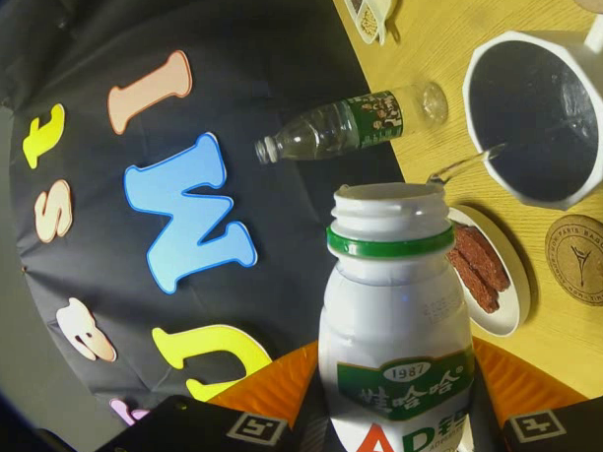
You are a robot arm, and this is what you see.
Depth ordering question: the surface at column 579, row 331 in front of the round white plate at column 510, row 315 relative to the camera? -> Yep.
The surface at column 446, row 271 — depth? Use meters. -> 0.096
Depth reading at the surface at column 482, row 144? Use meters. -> 0.126
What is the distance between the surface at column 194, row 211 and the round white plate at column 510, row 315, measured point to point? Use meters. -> 0.676
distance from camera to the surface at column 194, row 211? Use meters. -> 0.740
